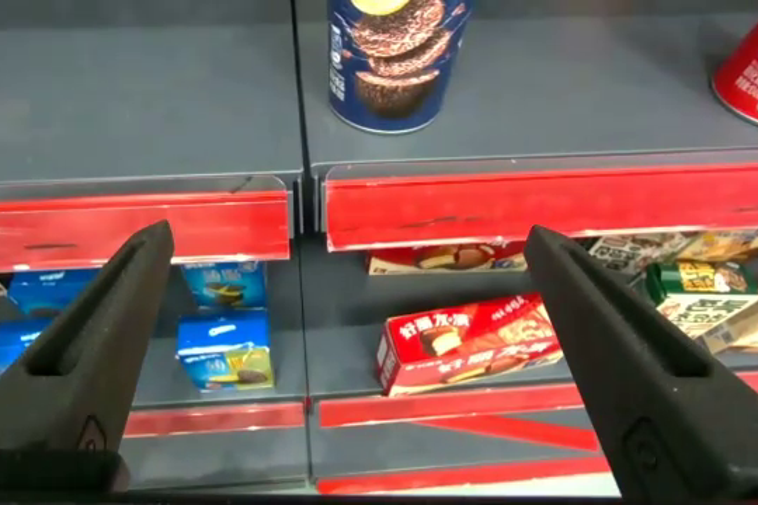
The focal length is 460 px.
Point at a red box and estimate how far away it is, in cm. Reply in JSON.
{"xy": [451, 345], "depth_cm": 47.8}
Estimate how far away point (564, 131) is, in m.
0.246
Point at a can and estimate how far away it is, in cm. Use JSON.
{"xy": [395, 41], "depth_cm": 20.3}
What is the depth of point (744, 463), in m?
0.065
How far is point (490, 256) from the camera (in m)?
0.612
